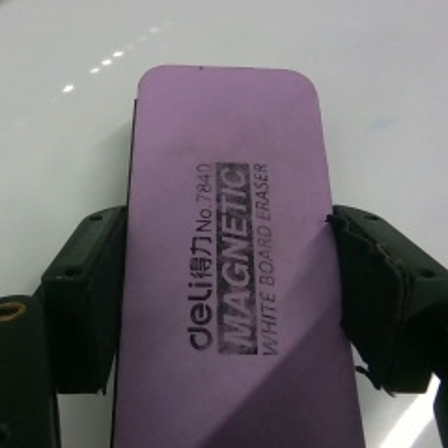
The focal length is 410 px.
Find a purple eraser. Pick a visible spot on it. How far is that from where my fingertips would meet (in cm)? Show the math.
Where the fingertips would meet: at (225, 251), depth ≈ 11.4 cm
Purple eraser: at (236, 378), depth ≈ 7.6 cm
Forward = object depth − fingertip depth = 7.6 − 11.4 = -3.8 cm
Right of the fingertips ≈ -0.1 cm
Down from the fingertips ≈ 2.1 cm
Total distance = √(forward² + right² + down²) = √((-3.8)² + (-0.1)² + 2.1²) = 4.3 cm
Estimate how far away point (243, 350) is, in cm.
7.8
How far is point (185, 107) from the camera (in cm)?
9.9
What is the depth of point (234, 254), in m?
0.085
